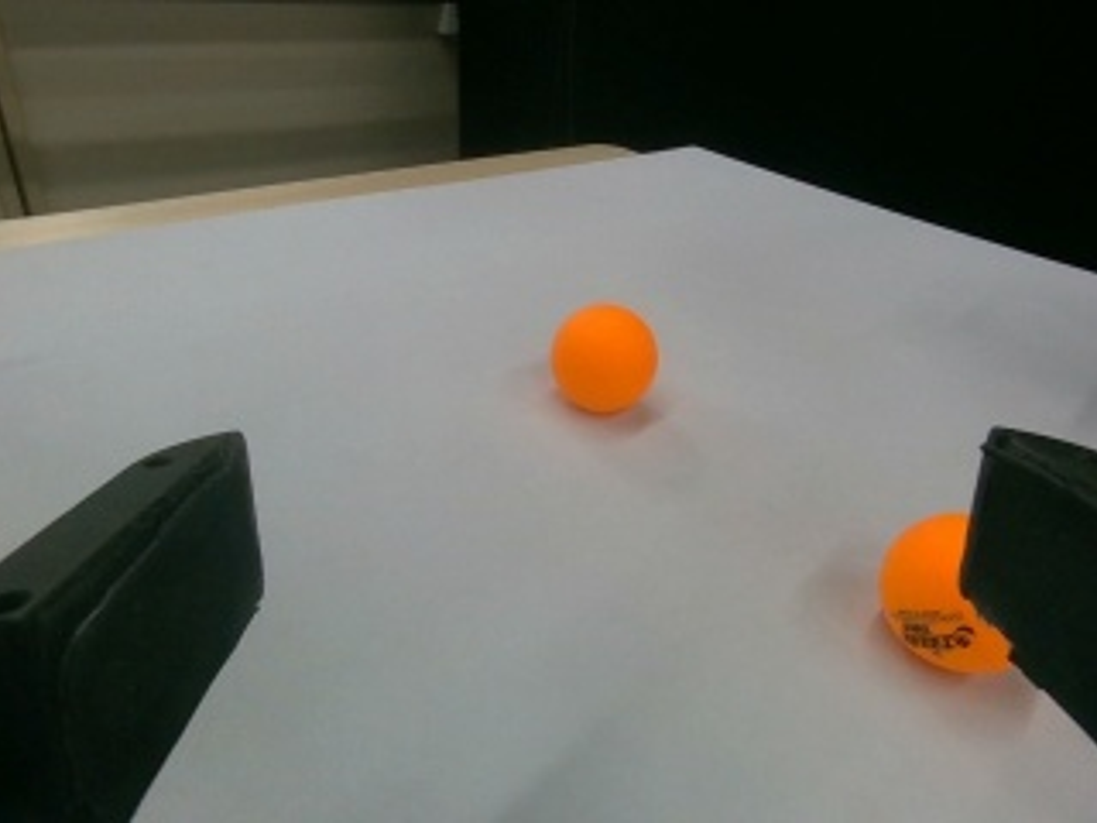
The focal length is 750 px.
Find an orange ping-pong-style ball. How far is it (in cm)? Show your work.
Pixel: (937, 622)
Edges: (912, 526), (959, 670)
Span in pixels = √((959 − 912)² + (670 − 526)²) = 151 px
Physical span ≈ 3.6 cm
Distance from the camera = focal length × physical span / span in pixels = 750 × 3.6 / 151 = 17.9 cm
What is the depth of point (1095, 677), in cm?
6.9
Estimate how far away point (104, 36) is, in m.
1.26
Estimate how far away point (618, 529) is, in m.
0.23
